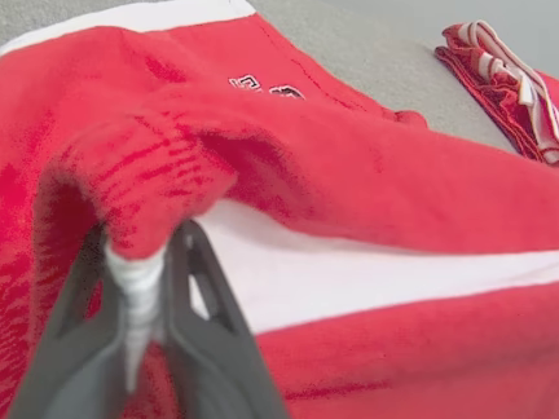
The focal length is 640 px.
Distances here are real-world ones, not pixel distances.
Between the point at (339, 334) and the point at (142, 278), the distance is 6.3 centimetres.
Between the point at (418, 1) and the point at (370, 362), the distance is 88.1 centimetres.
Between the point at (105, 307) and the point at (426, 212), the distance is 9.9 centimetres.
The point at (285, 248) appears at a camera distance of 13.7 centimetres.
The camera sees the point at (418, 1) at a depth of 94.2 centimetres.
Of the point at (370, 362) and the point at (105, 307), the one nearer the lens is the point at (105, 307).
Comparing the point at (426, 212) and the point at (339, 334), the more distant object is the point at (426, 212).
